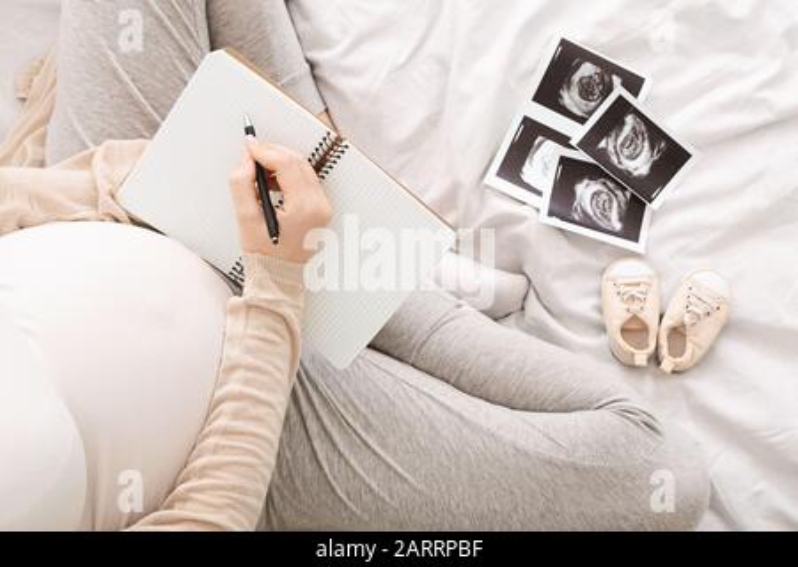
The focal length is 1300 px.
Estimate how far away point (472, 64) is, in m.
1.694
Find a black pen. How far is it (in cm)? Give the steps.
Position in the image: (263, 188)
Edge pixels: (245, 114), (275, 243)
Size in pixels = sqrt((275 - 245)^2 + (243 - 114)^2) = 132 px
Real size: about 12.9 cm
Depth = focal length * real size / size in pixels = 1300 * 12.9 / 132 = 127.0 cm
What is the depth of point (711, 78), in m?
1.639
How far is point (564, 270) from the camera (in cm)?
163.1
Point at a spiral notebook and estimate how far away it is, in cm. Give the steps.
Position in the image: (208, 204)
Edge pixels: (169, 116), (410, 289)
Size in pixels = sqrt((410 - 169)^2 + (289 - 116)^2) = 297 px
Real size: about 30.5 cm
Depth = focal length * real size / size in pixels = 1300 * 30.5 / 297 = 133.5 cm
